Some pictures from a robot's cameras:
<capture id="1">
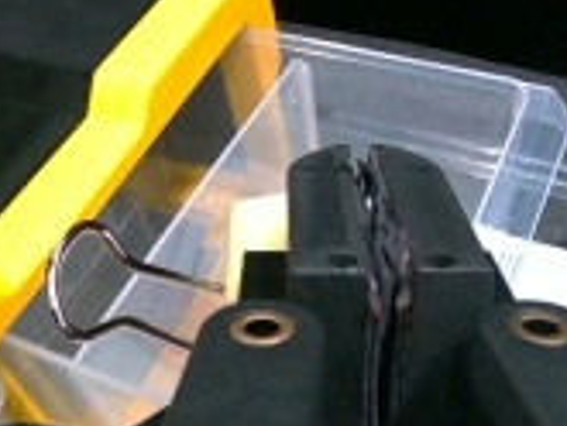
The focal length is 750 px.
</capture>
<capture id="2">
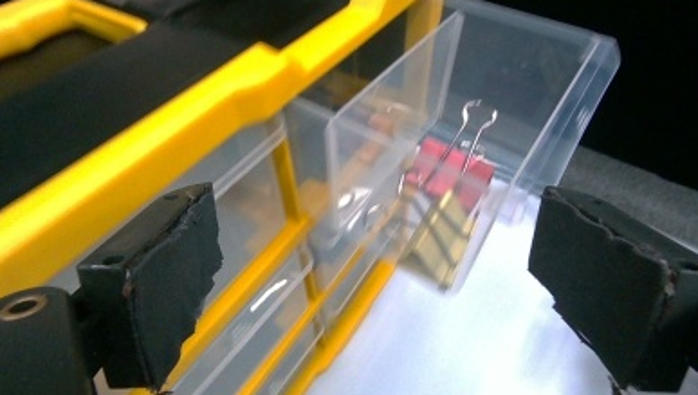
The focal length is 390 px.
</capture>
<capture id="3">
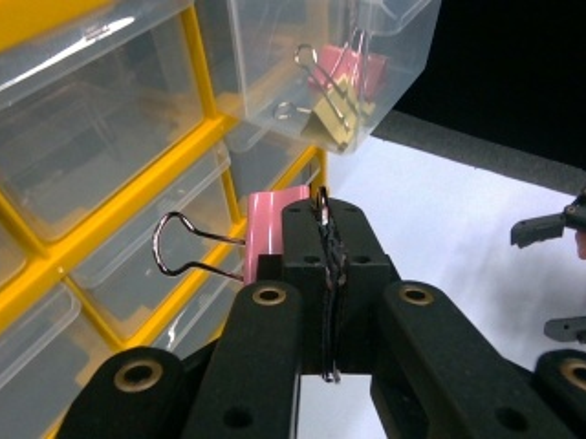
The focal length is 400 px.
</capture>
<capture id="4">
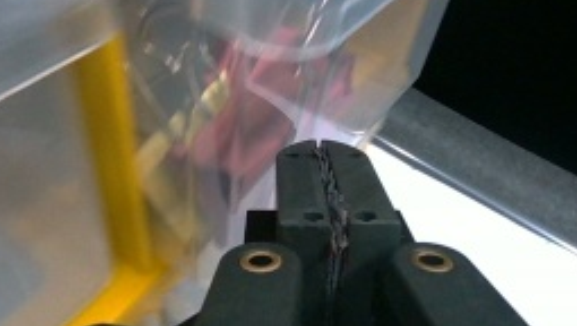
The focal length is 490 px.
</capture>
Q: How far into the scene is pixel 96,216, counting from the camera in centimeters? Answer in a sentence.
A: From the lens, pixel 96,216 is about 9.3 cm away.
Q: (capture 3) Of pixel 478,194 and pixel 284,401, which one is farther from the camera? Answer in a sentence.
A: Between pixel 478,194 and pixel 284,401, the one that lies farther from the camera is pixel 478,194.
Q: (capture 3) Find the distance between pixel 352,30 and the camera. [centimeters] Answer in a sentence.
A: In camera coordinates, pixel 352,30 has a depth of 16.3 cm.
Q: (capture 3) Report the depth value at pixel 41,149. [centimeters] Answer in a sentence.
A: Relative to the camera, pixel 41,149 sits at a depth of 15.7 cm.
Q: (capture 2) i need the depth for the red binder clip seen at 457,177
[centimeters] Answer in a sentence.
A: In camera coordinates, the red binder clip seen at 457,177 has a depth of 13.0 cm.
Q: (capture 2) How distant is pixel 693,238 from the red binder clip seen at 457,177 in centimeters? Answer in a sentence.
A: Measured point to point, the red binder clip seen at 457,177 and pixel 693,238 are 138.6 cm apart.
